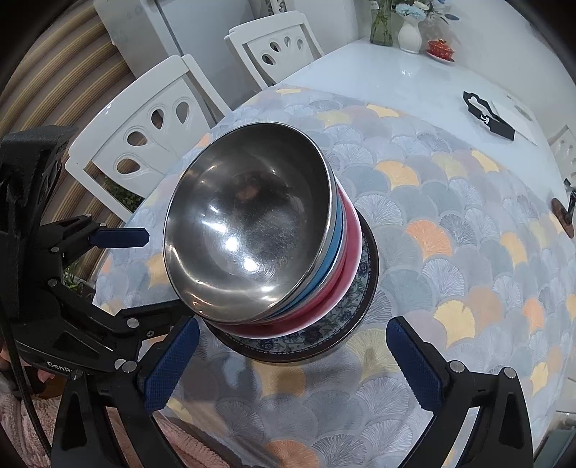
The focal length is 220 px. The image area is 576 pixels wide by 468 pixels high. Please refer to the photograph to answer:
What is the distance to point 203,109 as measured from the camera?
1.358 ft

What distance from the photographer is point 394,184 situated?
21.5 centimetres

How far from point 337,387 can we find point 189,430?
15.9 cm

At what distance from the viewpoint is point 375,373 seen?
155mm

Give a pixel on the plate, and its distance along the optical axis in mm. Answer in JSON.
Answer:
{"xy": [364, 299], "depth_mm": 167}

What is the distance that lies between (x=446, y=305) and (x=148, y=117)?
0.551 m

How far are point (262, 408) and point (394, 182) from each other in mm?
262

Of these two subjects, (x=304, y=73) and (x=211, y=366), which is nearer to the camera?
(x=211, y=366)

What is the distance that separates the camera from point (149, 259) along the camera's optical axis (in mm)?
257

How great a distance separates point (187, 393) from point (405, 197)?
0.304 m

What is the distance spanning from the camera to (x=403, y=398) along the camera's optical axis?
139 millimetres

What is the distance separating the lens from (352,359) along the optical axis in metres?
0.163

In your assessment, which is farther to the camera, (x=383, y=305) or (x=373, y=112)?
(x=373, y=112)

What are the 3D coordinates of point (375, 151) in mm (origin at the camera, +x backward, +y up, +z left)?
(-236, 123, -107)

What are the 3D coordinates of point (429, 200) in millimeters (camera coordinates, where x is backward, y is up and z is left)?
(-201, 56, -153)

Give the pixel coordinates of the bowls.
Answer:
(252, 230)

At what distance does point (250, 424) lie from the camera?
15.4cm

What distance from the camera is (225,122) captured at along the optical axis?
13.03 inches

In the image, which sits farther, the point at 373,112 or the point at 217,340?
the point at 373,112
